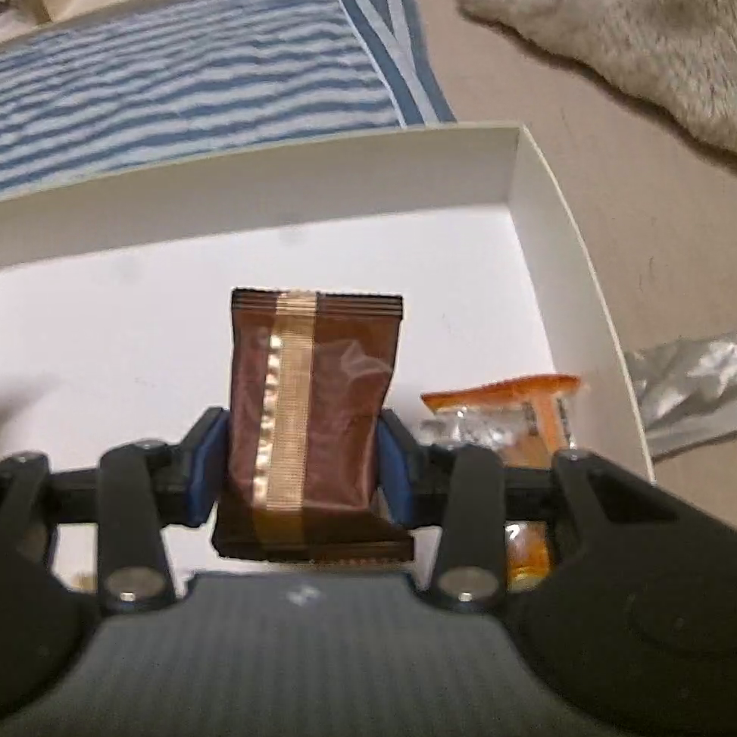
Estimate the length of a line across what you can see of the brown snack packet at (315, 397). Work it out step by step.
Real size ≈ 6.3 cm
Edges: (311, 560), (319, 292)
Apparent size = √((319 - 311)² + (560 - 292)²) = 268 px
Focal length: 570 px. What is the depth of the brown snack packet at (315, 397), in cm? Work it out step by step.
Depth = focal length · real size / apparent size = 570 · 6.3 / 268 = 13.4 cm
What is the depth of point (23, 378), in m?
0.265
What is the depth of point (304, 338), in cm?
13.2
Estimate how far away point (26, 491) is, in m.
0.075
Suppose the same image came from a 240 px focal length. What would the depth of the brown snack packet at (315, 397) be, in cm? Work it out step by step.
Depth = focal length · real size / apparent size = 240 · 6.3 / 268 = 5.6 cm
